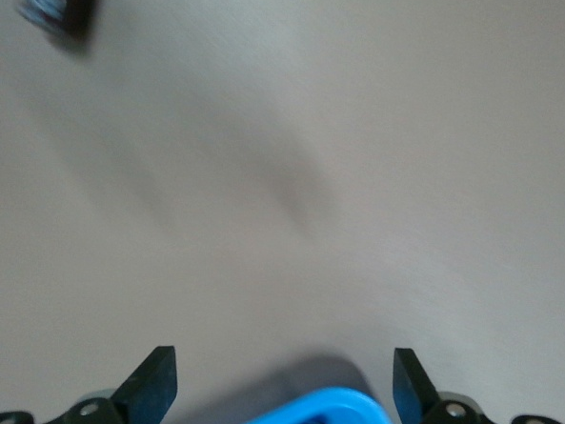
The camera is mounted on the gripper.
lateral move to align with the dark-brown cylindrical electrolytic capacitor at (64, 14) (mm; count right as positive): -141
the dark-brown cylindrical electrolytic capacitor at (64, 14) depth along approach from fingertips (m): 0.079
